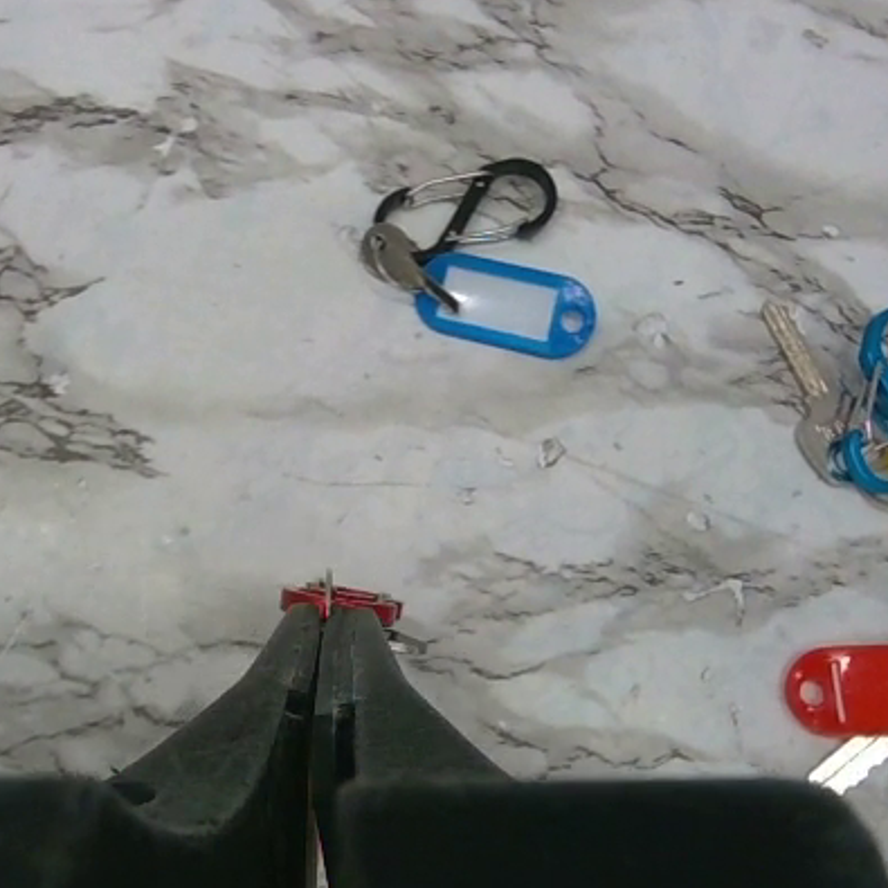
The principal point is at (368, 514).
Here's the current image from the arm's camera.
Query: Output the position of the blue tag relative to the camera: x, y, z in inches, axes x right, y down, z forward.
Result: 1.6, -2.2, 9.3
